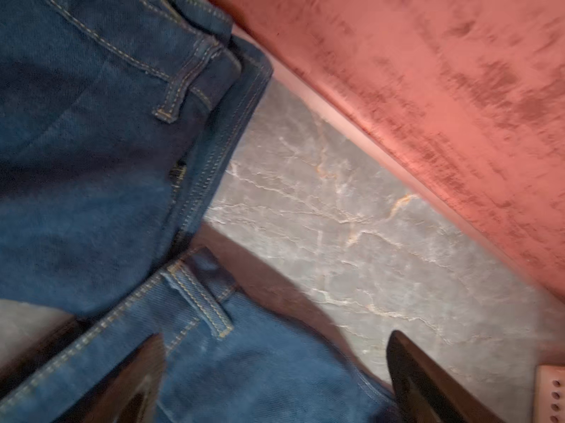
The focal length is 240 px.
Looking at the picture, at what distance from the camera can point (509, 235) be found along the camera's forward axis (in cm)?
33.9

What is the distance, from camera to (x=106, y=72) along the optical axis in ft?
0.462

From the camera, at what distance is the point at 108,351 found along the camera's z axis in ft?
0.436

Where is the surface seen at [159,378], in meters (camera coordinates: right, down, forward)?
(-0.048, 0.061, 0.091)

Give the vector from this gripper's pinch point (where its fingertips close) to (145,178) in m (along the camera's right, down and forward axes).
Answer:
(-0.072, -0.067, 0.035)

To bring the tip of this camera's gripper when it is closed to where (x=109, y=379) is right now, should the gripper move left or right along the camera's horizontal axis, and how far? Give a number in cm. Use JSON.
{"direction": "left", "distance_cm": 4.7}

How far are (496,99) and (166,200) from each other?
0.823ft

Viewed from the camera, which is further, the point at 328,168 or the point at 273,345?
the point at 328,168

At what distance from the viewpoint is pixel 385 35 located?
17.8 centimetres

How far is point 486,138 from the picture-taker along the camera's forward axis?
8.56 inches

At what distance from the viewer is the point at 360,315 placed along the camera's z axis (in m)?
0.252

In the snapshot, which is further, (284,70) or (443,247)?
(443,247)

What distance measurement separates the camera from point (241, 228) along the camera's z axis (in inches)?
8.16

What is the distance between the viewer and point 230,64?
0.163m

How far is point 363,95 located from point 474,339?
326 millimetres

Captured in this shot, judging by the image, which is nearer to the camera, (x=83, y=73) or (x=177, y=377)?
(x=83, y=73)

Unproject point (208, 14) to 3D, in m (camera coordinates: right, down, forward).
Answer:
(-0.052, -0.131, 0.166)

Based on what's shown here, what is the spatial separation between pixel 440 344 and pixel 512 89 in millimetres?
265

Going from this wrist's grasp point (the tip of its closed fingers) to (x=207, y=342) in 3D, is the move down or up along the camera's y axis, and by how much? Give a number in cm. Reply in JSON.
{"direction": "down", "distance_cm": 3.7}

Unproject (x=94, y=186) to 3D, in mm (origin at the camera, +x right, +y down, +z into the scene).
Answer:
(-99, -12, 122)

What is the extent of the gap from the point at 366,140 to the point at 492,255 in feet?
0.824

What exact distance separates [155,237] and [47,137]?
0.251 feet

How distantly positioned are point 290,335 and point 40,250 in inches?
6.85

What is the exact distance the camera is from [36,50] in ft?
0.414

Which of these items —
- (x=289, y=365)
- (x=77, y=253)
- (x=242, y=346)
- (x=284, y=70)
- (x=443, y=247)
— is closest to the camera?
(x=77, y=253)

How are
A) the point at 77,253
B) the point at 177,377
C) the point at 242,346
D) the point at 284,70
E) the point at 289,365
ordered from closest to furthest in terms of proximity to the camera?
the point at 77,253 < the point at 177,377 < the point at 242,346 < the point at 289,365 < the point at 284,70

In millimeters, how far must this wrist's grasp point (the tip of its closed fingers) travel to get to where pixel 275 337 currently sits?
111
